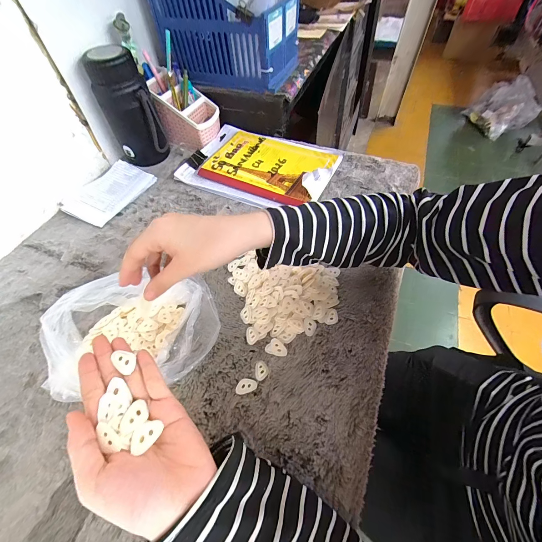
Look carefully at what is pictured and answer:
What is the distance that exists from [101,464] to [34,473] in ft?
0.60

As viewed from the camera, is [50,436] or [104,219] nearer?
[50,436]

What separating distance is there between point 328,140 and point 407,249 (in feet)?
3.77

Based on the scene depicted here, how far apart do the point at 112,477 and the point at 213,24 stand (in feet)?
2.33

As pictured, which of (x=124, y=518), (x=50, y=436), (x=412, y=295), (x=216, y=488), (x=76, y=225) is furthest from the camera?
(x=412, y=295)

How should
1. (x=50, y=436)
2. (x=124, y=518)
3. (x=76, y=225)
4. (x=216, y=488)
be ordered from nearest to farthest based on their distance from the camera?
1. (x=124, y=518)
2. (x=216, y=488)
3. (x=50, y=436)
4. (x=76, y=225)

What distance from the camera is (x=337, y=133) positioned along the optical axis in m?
1.33

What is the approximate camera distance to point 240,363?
1.144 feet

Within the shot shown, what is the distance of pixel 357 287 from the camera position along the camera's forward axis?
0.41 meters

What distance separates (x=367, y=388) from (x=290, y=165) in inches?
17.35

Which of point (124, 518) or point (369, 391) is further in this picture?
point (369, 391)

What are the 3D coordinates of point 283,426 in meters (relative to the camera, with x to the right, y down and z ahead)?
(0.015, 0.175, 0.305)

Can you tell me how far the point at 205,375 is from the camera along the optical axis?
342mm

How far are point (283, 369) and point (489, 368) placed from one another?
401 millimetres

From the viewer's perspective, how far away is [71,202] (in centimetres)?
52.2

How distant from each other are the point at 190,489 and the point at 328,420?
0.548 feet

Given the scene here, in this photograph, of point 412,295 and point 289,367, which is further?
point 412,295

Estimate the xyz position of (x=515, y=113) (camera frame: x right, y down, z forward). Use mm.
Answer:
(1546, -997, 1718)

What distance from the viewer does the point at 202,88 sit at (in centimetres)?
61.6

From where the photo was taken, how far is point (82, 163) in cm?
55.5

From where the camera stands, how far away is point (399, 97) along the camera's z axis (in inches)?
78.88

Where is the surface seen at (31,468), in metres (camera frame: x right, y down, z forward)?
(-0.261, 0.214, 0.295)

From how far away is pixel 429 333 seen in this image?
108.3cm
